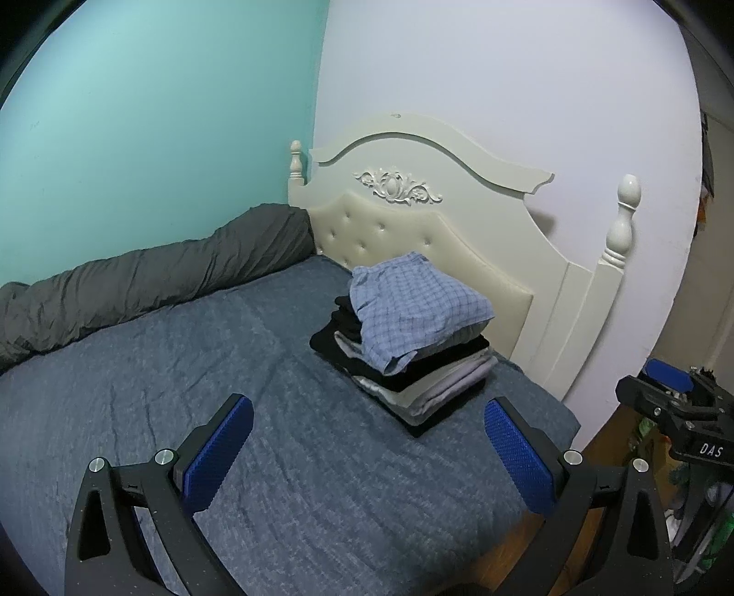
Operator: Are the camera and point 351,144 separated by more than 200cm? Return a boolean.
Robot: False
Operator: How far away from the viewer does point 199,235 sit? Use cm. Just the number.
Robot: 115.0
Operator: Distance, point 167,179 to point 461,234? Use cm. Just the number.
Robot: 124.3
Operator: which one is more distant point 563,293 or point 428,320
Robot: point 563,293
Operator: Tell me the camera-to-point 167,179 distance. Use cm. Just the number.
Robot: 93.1
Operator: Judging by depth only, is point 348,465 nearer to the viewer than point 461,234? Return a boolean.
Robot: True
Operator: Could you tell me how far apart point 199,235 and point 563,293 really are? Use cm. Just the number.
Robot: 144.6
